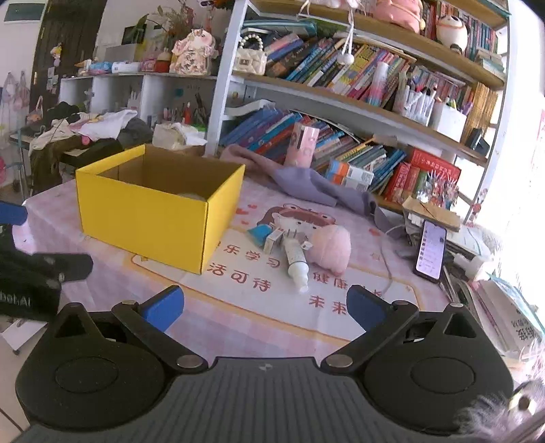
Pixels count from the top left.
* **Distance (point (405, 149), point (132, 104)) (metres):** 1.175
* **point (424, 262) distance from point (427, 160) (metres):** 0.439
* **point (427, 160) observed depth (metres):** 0.731
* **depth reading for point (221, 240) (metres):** 0.456
